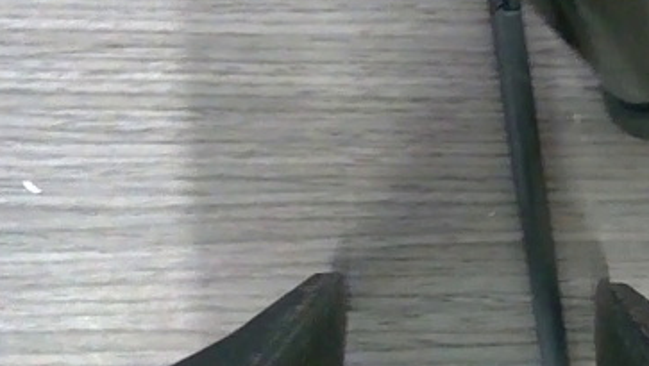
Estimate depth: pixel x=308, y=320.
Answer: 0.122 metres
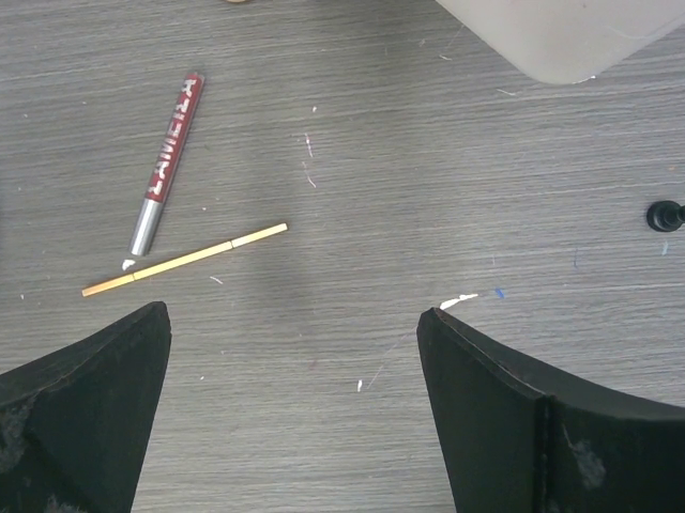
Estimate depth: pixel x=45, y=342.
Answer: 0.315 metres
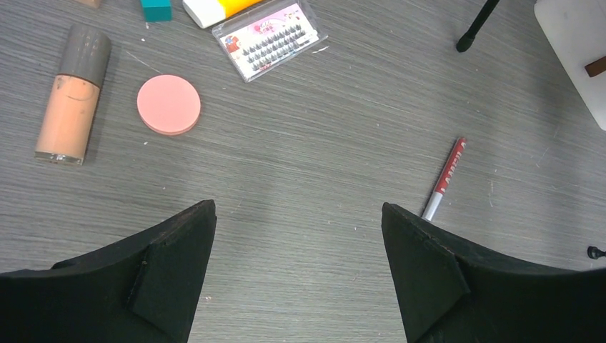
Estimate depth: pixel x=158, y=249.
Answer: 0.091 metres
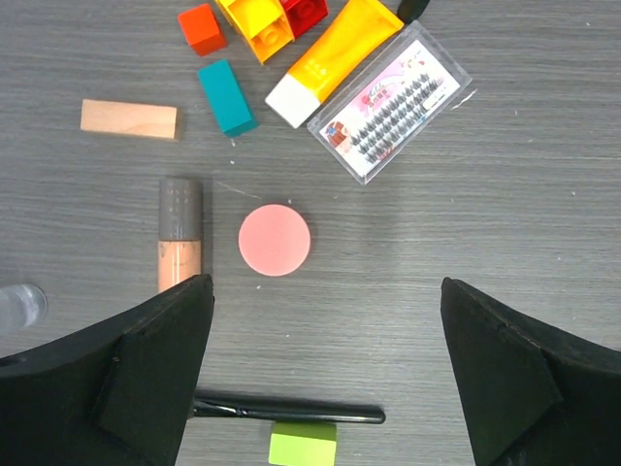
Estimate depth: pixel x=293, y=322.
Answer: 0.339 metres
